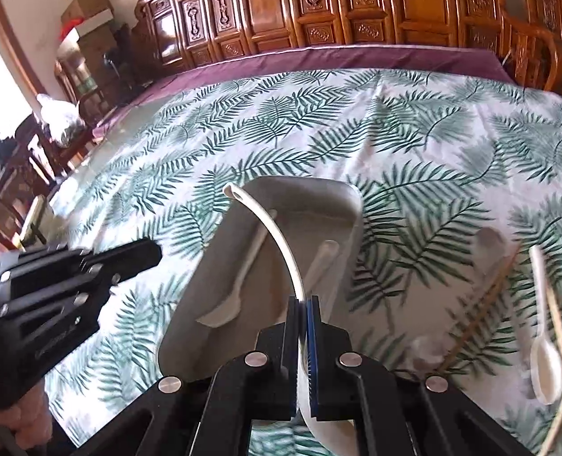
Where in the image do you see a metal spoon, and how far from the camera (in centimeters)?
(489,242), 19.5 centimeters

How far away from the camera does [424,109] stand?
359 millimetres

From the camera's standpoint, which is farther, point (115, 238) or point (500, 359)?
point (115, 238)

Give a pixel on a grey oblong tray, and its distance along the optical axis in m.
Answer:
(304, 191), 0.264 m

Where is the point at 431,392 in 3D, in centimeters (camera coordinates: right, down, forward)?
(4.1, 4.6, 5.8)

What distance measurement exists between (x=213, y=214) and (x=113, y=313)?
18.6 cm

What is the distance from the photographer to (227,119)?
49.7 cm

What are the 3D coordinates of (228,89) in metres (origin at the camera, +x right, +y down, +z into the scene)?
(-0.132, -0.337, 0.606)

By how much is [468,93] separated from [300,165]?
345 mm

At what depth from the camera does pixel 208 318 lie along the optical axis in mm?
236

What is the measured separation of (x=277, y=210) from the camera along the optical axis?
299 millimetres

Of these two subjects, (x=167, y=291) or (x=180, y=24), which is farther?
(x=180, y=24)

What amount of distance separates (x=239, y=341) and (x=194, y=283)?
0.065m

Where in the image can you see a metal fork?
[322,260]

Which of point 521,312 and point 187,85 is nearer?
point 521,312

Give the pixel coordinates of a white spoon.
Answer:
(545, 361)

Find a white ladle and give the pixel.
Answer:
[277, 240]

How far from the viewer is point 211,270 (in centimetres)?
24.1

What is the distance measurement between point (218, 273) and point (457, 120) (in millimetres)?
387

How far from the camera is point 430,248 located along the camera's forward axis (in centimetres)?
23.0

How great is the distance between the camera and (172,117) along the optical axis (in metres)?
0.612

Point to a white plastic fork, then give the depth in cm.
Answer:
(237, 294), 25.6 cm

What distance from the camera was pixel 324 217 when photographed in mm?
274
